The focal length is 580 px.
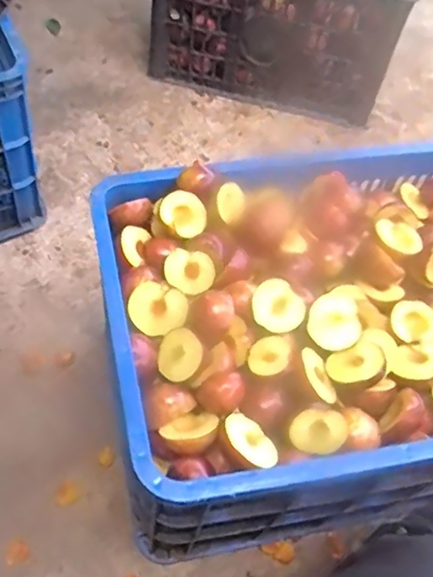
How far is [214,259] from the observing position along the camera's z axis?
61.9 centimetres

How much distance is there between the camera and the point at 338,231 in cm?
67.3

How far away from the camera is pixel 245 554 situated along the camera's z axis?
735mm

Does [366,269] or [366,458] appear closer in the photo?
[366,458]

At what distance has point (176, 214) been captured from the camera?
642mm

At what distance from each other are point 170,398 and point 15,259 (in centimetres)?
54.3

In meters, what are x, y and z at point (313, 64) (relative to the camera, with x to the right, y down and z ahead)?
(0.190, -0.443, 1.150)

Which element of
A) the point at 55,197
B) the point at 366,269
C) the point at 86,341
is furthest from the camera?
the point at 55,197

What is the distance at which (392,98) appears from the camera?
51.00 inches

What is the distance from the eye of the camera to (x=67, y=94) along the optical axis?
1200 mm

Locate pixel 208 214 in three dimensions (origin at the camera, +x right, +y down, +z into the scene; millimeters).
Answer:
(-9, -84, 660)

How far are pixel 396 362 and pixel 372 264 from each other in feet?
0.376

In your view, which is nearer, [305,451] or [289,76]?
[305,451]

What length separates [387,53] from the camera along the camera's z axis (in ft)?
3.569

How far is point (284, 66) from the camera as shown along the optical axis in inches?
46.29

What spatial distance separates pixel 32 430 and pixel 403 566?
52.6 centimetres

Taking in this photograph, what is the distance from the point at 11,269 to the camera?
0.948m

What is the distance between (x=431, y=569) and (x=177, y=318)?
296mm

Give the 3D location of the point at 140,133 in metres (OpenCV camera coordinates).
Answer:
(-0.154, -0.316, 1.162)

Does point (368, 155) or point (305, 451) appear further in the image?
point (368, 155)

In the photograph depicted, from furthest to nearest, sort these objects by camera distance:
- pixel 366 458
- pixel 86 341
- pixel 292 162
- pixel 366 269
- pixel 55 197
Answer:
pixel 55 197, pixel 86 341, pixel 292 162, pixel 366 269, pixel 366 458

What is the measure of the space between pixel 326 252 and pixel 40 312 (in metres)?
0.494

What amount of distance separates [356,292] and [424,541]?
0.255 m
